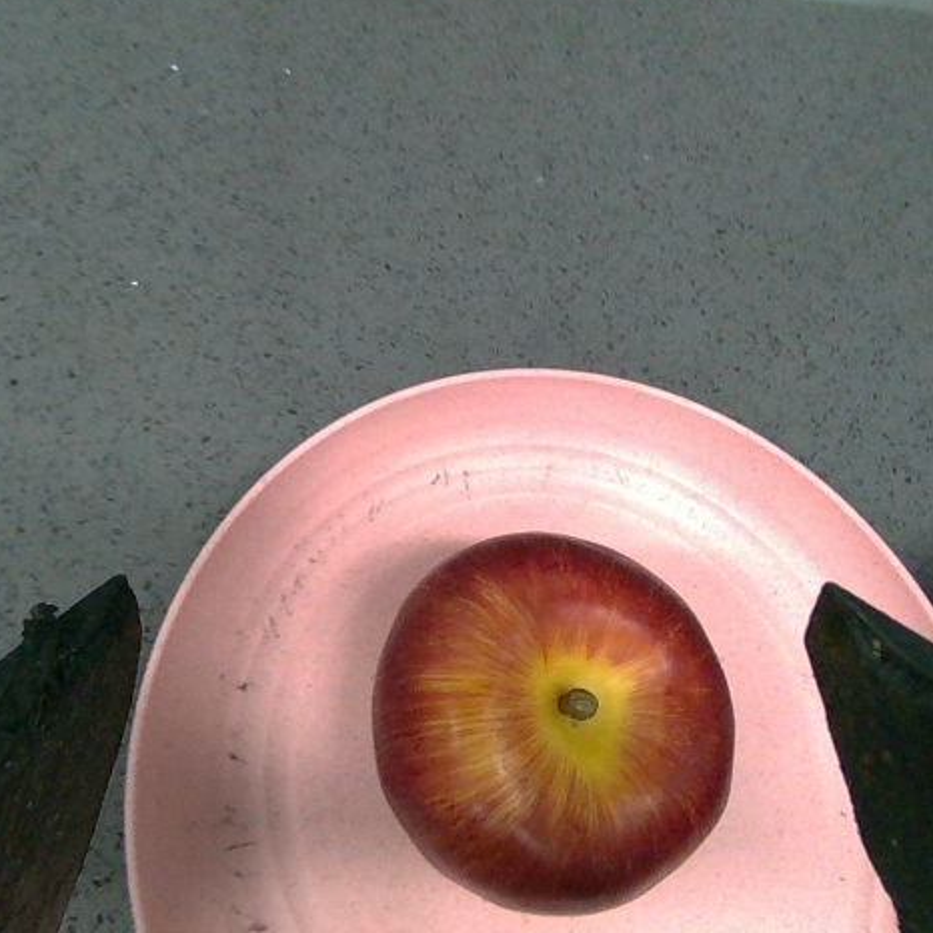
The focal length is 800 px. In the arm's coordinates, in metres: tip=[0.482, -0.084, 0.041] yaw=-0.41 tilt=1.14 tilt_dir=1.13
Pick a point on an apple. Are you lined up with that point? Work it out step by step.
Apple: at (553, 717)
Spot straight below the gripper: (415, 754)
Gap right in the picture ≈ 0.026 m
Gap up in the picture ≈ 0.006 m
Picture right, in the arm's axes = (cos(yaw), sin(yaw)) = (cos(-0.41), sin(-0.41)) = (0.917, -0.399)
Picture up, in the arm's axes = (-sin(yaw), cos(yaw)) = (0.399, 0.917)
Move = gap right × picture right + gap up × picture up = 0.026 × (0.917, -0.399) + 0.006 × (0.399, 0.917) = (0.026, -0.005) m
Target = tip + move = (0.482, -0.084) + (0.026, -0.005) = (0.508, -0.089) m
Distance to move = √(0.026² + (-0.005)²) = 0.026 m
Lined up (within 0.02 m)? 0.026 ≥ 0.02, so no
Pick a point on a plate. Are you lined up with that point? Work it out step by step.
Plate: at (311, 635)
Spot straight below the gripper: (415, 754)
Gap right in the picture ≈ -0.024 m
Gap up in the picture ≈ 0.045 m
Picture right, in the arm's axes = (cos(yaw), sin(yaw)) = (cos(-0.41), sin(-0.41)) = (0.917, -0.399)
Picture up, in the arm's axes = (-sin(yaw), cos(yaw)) = (0.399, 0.917)
Move = gap right × picture right + gap up × picture up = -0.024 × (0.917, -0.399) + 0.045 × (0.399, 0.917) = (-0.004, 0.051) m
Target = tip + move = (0.482, -0.084) + (-0.004, 0.051) = (0.478, -0.033) m
Distance to move = √((-0.004)² + 0.051²) = 0.051 m
Lined up (within 0.02 m)? 0.051 ≥ 0.02, so no
